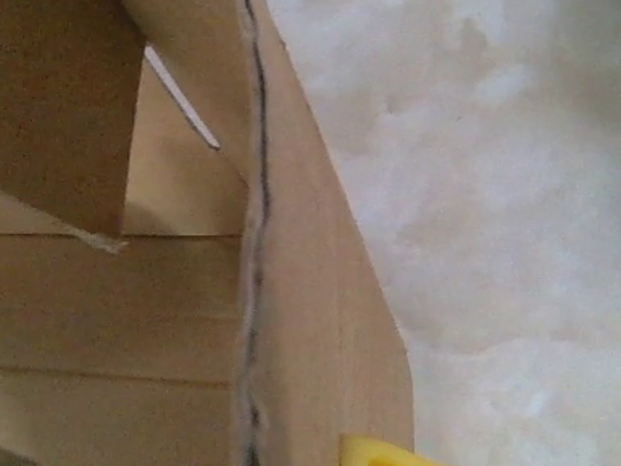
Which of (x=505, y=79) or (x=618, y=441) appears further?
(x=505, y=79)

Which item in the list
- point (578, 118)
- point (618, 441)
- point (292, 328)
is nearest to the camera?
point (292, 328)

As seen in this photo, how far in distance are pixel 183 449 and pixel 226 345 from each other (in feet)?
0.109

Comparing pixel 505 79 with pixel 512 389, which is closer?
pixel 512 389

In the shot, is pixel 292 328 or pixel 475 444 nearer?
pixel 292 328

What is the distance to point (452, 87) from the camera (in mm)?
205

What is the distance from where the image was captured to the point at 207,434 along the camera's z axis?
19.2 cm

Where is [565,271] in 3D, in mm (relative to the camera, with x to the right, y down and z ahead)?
(75, 11, 183)

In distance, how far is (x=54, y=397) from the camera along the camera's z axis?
8.15 inches

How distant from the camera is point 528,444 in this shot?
0.176 m

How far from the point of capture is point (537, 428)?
17.6 centimetres

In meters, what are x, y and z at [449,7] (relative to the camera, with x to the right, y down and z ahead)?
(0.047, -0.076, 0.211)

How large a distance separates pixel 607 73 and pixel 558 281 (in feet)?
0.219

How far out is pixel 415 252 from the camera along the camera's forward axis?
19.6 centimetres

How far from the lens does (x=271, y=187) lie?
0.214 feet

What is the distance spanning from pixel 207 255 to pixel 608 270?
121mm

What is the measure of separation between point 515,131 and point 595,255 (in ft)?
0.148

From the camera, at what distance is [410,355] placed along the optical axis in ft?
0.624

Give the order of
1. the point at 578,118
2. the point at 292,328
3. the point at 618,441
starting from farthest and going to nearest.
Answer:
the point at 578,118, the point at 618,441, the point at 292,328

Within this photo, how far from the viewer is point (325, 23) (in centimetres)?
22.2

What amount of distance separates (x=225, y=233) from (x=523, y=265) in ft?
0.303

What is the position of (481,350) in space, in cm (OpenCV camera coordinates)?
(5.0, 3.5, 18.5)

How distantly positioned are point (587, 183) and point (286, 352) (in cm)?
15.2
